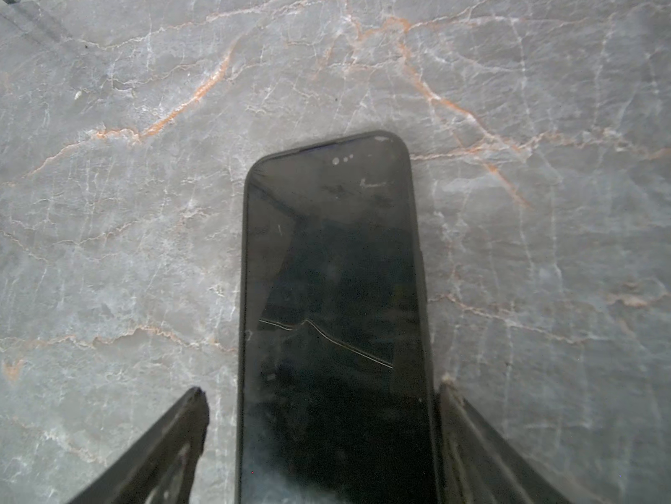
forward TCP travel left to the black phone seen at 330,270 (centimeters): 4
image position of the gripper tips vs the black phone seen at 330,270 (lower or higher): lower
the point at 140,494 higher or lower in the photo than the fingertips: lower
